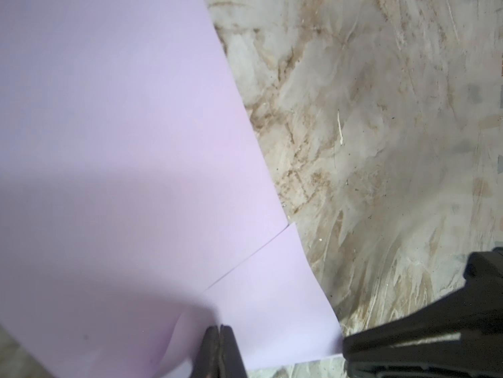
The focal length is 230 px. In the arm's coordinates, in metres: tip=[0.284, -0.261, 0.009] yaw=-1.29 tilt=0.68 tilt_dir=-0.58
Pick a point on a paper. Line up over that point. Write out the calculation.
Paper: pixel (89, 194)
Going straight down, the gripper lands at: (213, 339)
Offset right in the picture ≈ -0.045 m
Offset up in the picture ≈ 0.058 m
Picture right, in the arm's axes = (cos(yaw), sin(yaw)) = (cos(-1.29), sin(-1.29)) = (0.277, -0.961)
Picture up, in the arm's axes = (-sin(yaw), cos(yaw)) = (0.961, 0.277)
Move = offset right × picture right + offset up × picture up = -0.045 × (0.277, -0.961) + 0.058 × (0.961, 0.277) = (0.043, 0.059) m
New position = tip + move = (0.284, -0.261) + (0.043, 0.059) = (0.327, -0.202) m
Length of the move = √(0.043² + 0.059²) = 0.073 m
Lined up to begin with (within 0.02 m)? 0.073 ≥ 0.02, so no
